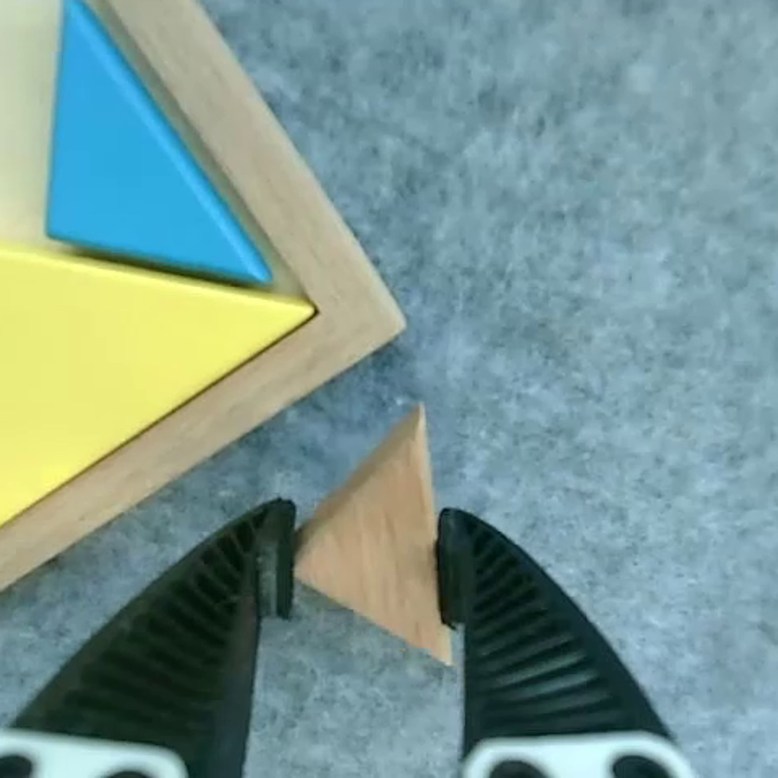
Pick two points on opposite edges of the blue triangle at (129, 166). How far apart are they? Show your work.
Actual span ≈ 2.4 cm
Edge pixels: (47, 224), (177, 133)
Apparent span = √((177 − 47)² + (224 − 133)²) = 159 px
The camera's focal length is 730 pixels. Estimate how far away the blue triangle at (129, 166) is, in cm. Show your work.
Distance from the camera = focal length × actual span / apparent span = 730 × 2.4 / 159 = 11.0 cm
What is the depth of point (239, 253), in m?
0.11
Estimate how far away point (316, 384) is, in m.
0.12
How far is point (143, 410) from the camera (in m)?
0.12
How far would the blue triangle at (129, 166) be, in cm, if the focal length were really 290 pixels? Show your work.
Distance from the camera = focal length × actual span / apparent span = 290 × 2.4 / 159 = 4.4 cm
